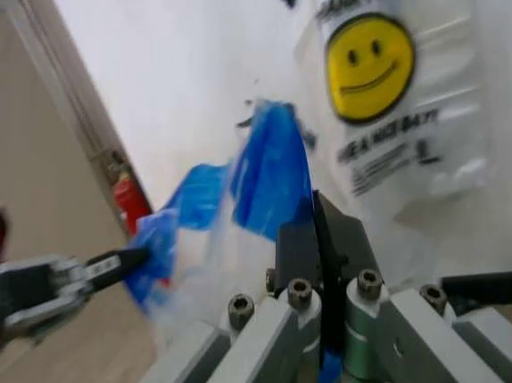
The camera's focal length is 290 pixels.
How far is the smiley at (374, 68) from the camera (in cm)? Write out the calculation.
Actual span ≈ 13.3 cm
Edge pixels: (326, 68), (413, 68)
Apparent span = 413 − 326 = 87 px
Distance from the camera = focal length × actual span ÷ apparent span = 290 × 13.3 ÷ 87 = 44.3 cm
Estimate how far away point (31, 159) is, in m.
1.813
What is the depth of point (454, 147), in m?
0.443
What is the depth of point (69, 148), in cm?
198.7
